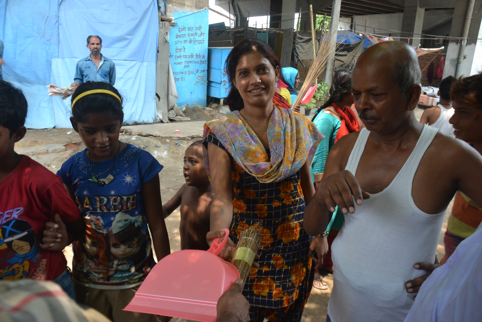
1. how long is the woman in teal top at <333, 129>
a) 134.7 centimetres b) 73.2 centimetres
a
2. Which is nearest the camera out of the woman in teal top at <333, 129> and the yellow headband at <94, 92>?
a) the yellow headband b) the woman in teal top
a
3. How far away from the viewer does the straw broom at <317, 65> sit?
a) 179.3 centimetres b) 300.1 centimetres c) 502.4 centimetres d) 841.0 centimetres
b
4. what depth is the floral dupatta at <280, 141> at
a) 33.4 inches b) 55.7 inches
b
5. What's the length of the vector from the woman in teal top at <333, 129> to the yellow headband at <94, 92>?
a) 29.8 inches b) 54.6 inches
b
